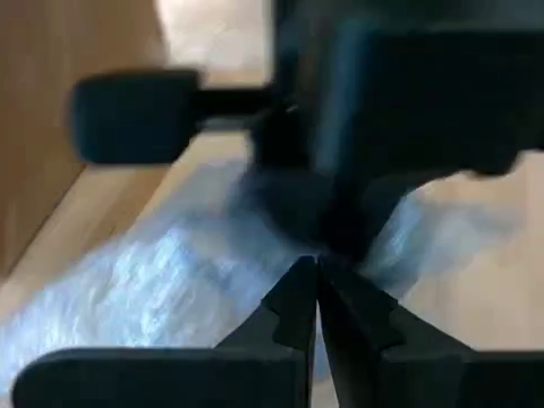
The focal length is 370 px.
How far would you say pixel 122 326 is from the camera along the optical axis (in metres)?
0.221

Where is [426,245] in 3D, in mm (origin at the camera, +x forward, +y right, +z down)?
(262, 113, 30)

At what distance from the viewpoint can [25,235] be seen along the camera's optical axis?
263 mm

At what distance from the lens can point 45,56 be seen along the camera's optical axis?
0.241m

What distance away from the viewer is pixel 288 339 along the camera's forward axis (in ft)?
0.196

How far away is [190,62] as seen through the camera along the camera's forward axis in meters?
0.387

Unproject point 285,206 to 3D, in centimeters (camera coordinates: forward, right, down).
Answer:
(15.4, 0.6, 0.1)

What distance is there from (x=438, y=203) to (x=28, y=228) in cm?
30.5

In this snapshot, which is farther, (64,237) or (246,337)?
(64,237)

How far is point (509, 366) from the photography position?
1.33 inches

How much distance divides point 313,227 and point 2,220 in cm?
21.2

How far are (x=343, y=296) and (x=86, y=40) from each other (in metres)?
0.283

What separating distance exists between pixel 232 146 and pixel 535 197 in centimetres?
25.1

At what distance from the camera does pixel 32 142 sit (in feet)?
0.817

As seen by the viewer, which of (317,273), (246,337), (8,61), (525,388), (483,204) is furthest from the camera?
(483,204)

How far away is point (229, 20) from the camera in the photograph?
43.2 centimetres

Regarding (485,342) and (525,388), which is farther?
(485,342)
